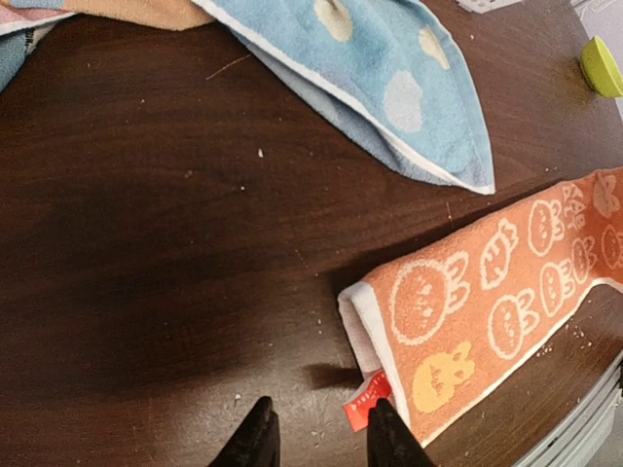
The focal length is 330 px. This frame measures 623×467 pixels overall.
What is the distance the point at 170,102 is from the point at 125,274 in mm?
92

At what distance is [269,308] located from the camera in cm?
16.0

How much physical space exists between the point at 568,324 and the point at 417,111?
10.43 inches

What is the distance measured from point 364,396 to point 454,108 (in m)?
0.20

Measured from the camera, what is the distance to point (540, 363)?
0.24m

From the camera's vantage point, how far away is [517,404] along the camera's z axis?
0.23 m

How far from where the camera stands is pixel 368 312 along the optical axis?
0.16 meters

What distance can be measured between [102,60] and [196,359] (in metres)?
0.17

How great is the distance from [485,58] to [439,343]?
264 mm

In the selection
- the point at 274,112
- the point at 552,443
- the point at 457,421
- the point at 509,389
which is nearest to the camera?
the point at 274,112

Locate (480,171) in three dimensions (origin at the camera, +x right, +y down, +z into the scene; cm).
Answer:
(11.7, -5.2, 21.5)

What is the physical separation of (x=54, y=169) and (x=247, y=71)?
119 millimetres

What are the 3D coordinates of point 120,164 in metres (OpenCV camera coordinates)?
(-0.099, -0.039, 0.139)

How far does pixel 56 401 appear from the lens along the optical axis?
11.4cm

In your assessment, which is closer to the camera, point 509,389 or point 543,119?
point 509,389

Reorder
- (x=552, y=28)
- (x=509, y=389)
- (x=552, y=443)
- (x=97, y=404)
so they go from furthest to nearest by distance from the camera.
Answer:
(x=552, y=28), (x=552, y=443), (x=509, y=389), (x=97, y=404)

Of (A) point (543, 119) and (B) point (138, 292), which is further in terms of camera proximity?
(A) point (543, 119)

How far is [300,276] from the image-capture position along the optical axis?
0.17m

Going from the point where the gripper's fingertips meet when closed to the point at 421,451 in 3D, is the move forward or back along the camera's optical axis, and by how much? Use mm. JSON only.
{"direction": "back", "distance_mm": 31}

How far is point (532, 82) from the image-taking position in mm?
287

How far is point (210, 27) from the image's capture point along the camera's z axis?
6.35 inches

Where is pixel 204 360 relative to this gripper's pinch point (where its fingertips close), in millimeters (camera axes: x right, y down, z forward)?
(-57, 4, 53)

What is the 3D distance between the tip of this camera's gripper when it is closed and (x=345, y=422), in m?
0.09

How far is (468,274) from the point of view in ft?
0.65

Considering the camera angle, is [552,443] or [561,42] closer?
[552,443]

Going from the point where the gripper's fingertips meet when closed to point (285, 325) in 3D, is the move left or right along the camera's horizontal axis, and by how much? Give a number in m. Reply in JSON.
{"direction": "left", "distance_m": 0.018}

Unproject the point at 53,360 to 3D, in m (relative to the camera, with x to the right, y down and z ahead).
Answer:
(-0.130, 0.057, 0.116)
